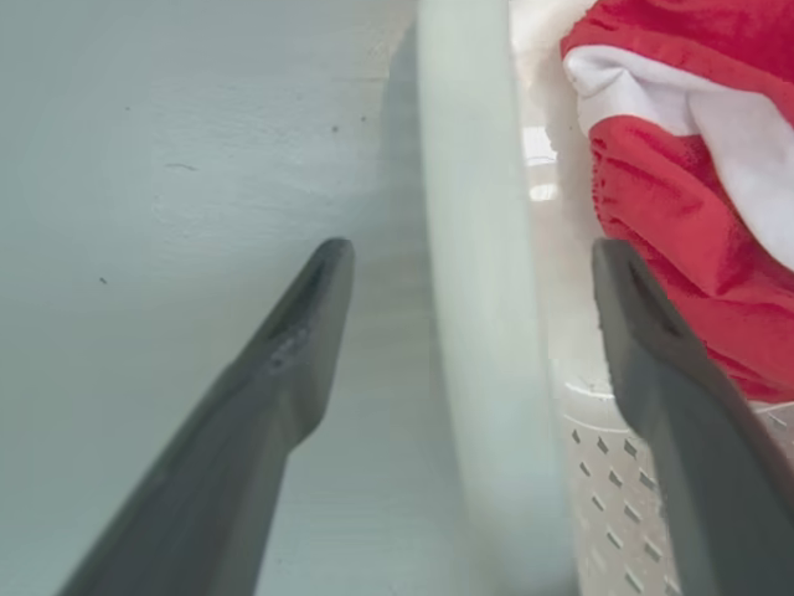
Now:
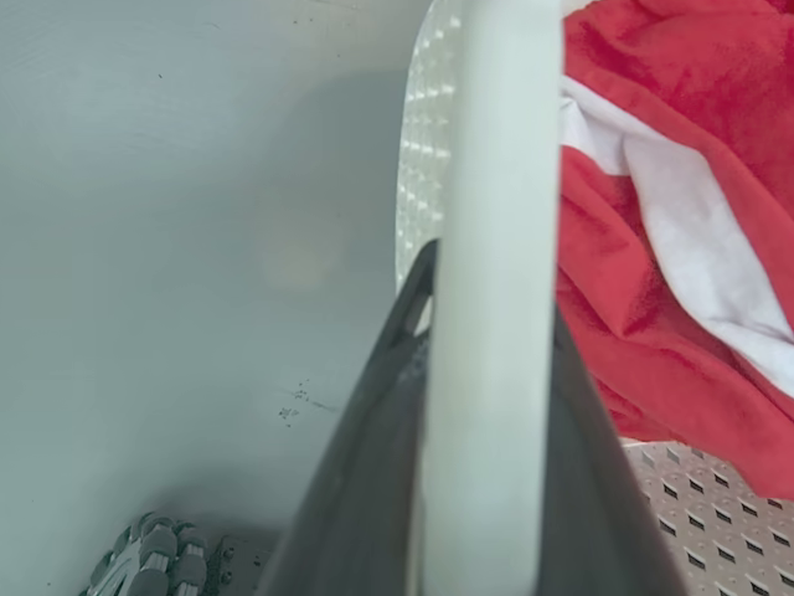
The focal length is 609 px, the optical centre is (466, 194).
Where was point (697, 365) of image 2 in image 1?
moved
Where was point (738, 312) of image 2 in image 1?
moved
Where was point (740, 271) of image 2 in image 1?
moved
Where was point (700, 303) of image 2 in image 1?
moved
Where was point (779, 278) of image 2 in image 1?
moved
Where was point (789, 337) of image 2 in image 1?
moved
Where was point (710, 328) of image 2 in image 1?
moved
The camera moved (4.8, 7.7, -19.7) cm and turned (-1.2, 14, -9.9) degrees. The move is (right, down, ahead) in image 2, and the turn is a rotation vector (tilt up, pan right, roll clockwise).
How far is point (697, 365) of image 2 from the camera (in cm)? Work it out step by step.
In image 1: it moved, so can't triangulate
Depth by eye ≈ 17.2 cm
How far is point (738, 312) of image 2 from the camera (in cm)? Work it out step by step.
In image 1: it moved, so can't triangulate
Depth by eye ≈ 16.5 cm
